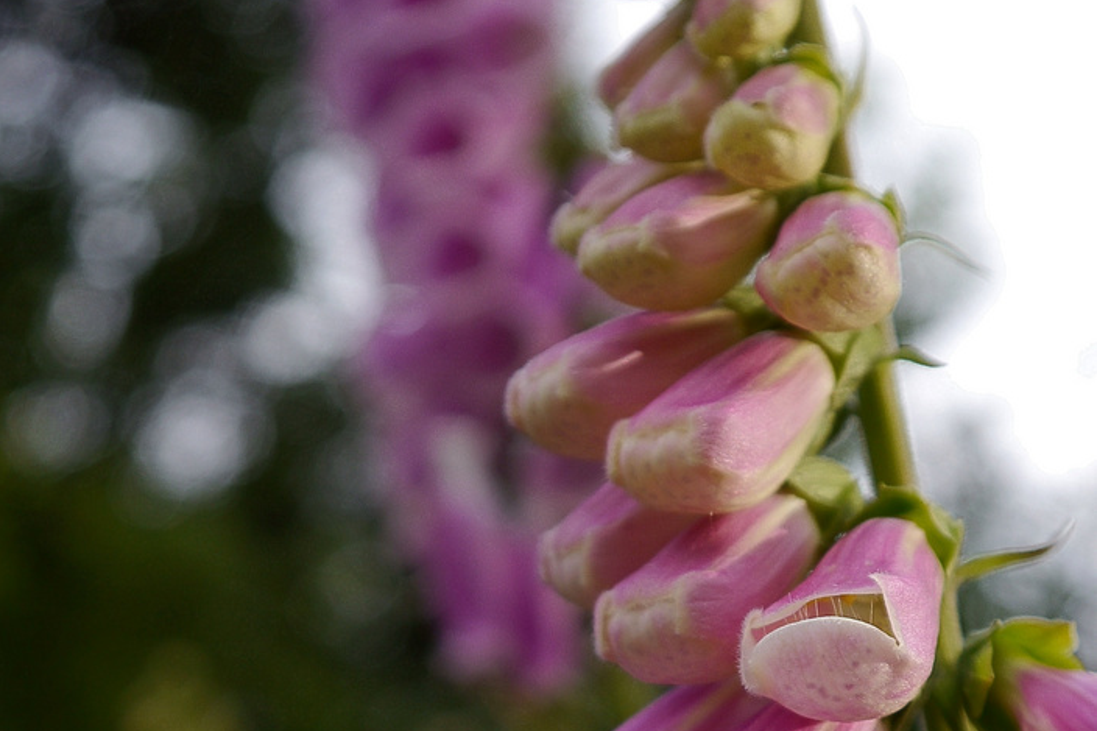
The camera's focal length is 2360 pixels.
Measure the width of the drooping flower bell at (725,427) from the image. [inches]
Answer: 0.6 in
How far does the camera sit from the drooping flower bell at (725,427)?
(1) 18.4 in
(2) 4.8 in
(3) 36.1 in
(4) 9.4 in
Answer: 4
